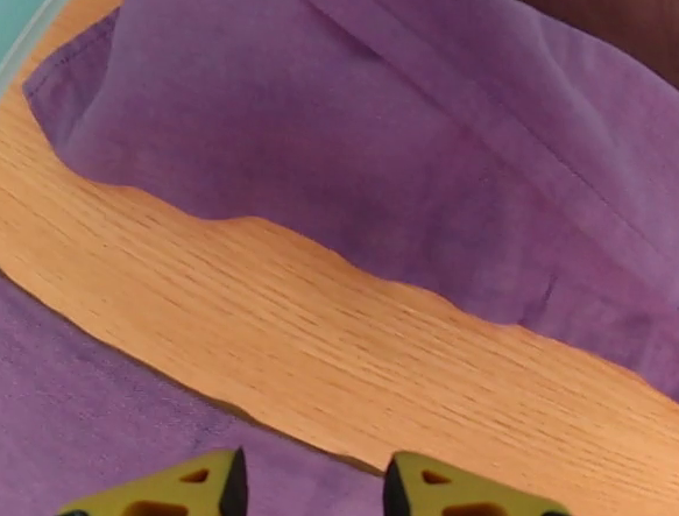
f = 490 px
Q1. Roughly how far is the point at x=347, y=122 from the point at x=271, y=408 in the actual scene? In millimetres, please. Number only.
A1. 124

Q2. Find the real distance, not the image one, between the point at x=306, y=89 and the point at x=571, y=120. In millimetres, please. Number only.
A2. 101

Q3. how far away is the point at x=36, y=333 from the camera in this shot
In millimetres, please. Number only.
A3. 202

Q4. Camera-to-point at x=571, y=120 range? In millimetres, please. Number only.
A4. 165

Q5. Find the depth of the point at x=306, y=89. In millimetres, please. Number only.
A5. 167

